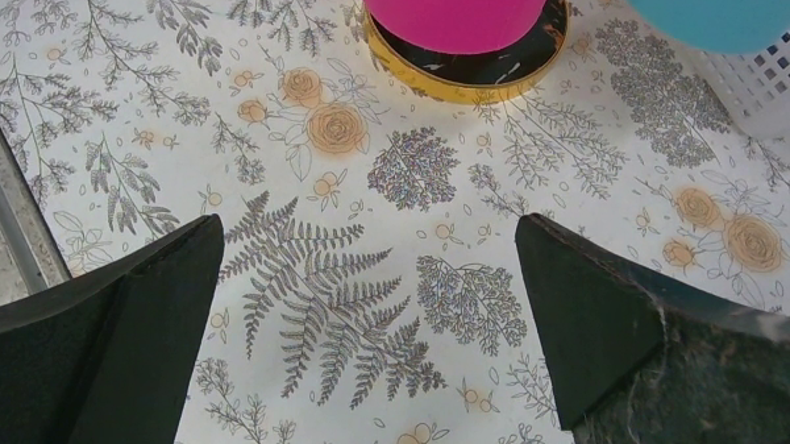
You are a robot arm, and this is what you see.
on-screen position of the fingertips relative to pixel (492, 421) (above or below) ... above
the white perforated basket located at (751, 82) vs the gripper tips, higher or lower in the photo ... higher
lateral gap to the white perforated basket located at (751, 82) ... 25.2 centimeters right
